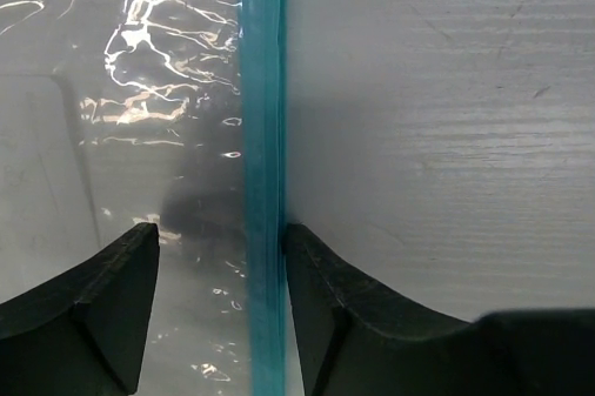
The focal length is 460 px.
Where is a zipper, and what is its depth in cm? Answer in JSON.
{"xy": [262, 128], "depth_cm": 13.5}
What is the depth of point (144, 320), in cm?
12.7
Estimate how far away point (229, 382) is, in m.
0.180
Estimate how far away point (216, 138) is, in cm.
13.9
